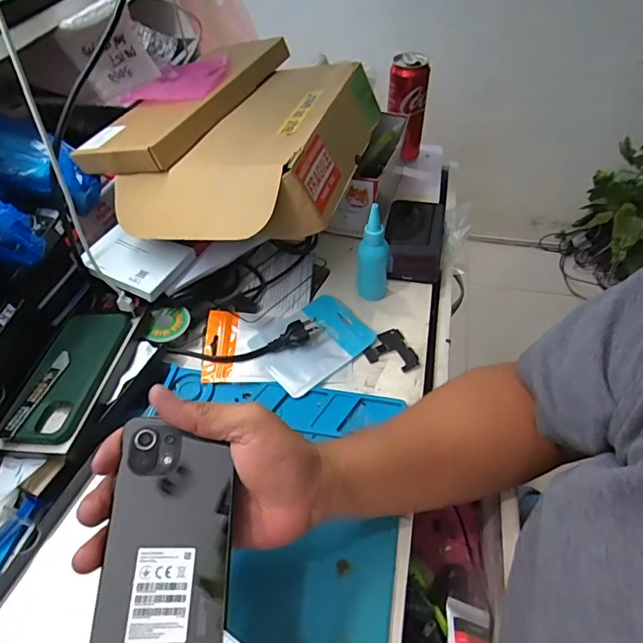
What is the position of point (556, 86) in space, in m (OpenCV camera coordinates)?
(0.623, -0.623, 1.199)

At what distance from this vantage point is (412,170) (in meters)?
0.728

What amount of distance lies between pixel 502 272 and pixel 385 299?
1.192m

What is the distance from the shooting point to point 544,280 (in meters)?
1.547

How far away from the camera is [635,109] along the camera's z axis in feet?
4.053

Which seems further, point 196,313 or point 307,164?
point 196,313

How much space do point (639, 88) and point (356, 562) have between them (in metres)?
1.410

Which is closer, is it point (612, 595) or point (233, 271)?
point (612, 595)

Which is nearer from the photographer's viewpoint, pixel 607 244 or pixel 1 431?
pixel 1 431

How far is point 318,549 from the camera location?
367 millimetres

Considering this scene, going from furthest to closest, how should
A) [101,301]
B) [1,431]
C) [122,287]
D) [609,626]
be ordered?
[101,301] > [122,287] > [1,431] > [609,626]

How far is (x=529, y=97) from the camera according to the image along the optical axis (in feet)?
4.023

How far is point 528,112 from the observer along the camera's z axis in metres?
1.247

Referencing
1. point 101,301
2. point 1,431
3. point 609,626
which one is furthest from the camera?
point 101,301

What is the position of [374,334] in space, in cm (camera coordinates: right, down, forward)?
(6.0, 1.4, 51.2)

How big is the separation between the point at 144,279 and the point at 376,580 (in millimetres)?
364

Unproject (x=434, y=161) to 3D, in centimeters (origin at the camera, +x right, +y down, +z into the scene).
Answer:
(18.7, -26.4, 74.5)

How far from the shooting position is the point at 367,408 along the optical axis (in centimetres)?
45.0

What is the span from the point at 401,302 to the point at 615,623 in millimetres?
367

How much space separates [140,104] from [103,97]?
0.062 metres

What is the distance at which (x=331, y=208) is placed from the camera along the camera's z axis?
0.452 meters

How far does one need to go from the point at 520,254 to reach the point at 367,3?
3.671 feet

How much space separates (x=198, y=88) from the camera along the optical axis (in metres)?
0.543
